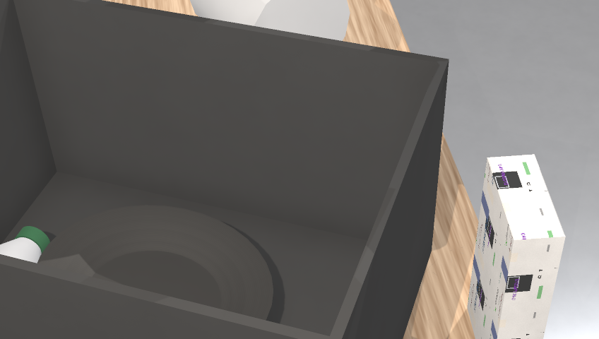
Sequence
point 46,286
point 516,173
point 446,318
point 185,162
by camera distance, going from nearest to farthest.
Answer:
point 46,286, point 516,173, point 446,318, point 185,162

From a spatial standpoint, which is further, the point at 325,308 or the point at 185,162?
the point at 185,162

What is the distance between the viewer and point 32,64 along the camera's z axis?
936 millimetres

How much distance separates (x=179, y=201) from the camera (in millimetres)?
989

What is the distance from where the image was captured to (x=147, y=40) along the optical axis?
2.850 ft

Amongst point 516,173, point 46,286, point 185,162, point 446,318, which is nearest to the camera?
point 46,286

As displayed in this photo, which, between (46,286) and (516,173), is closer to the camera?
(46,286)

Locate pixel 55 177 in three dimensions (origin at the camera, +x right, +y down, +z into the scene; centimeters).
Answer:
(-25.0, 0.8, 102.0)

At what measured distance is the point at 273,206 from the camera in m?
0.95

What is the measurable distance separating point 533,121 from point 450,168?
105.1 cm

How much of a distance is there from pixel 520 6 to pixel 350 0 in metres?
1.18

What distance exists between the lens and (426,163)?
30.73 inches

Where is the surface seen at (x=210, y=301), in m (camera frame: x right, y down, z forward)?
(-0.077, 0.113, 0.858)

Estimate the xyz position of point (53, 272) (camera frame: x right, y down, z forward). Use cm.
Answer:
(-15.5, 6.5, 62.8)

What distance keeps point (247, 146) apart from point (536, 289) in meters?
0.30

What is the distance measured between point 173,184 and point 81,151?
10.0 cm

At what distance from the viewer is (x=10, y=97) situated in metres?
0.92

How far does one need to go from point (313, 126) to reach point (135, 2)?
490mm

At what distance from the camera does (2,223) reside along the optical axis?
37.24 inches

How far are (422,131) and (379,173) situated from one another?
161 mm

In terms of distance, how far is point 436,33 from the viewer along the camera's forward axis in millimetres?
2259

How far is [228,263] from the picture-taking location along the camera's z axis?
34.99 inches

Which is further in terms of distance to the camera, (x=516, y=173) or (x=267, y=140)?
(x=267, y=140)
